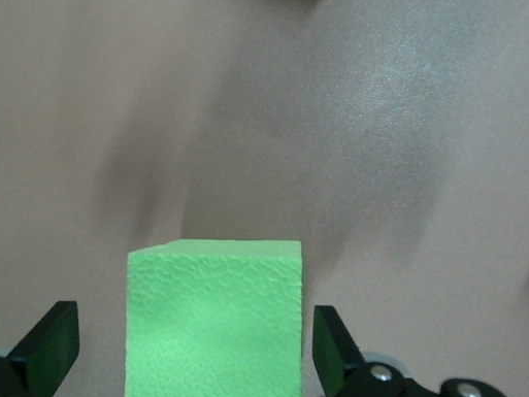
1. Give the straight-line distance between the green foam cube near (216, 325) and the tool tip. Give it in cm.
Close to 3.3 cm.
